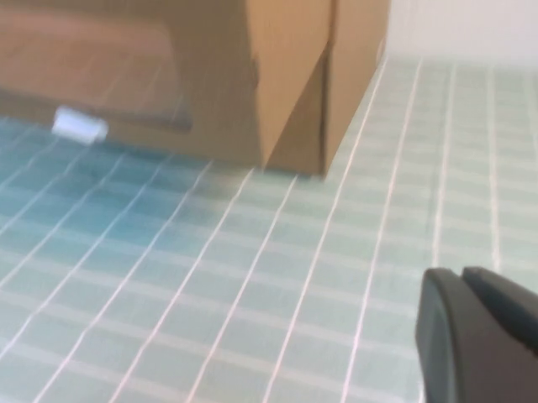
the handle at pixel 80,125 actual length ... 37 millimeters.
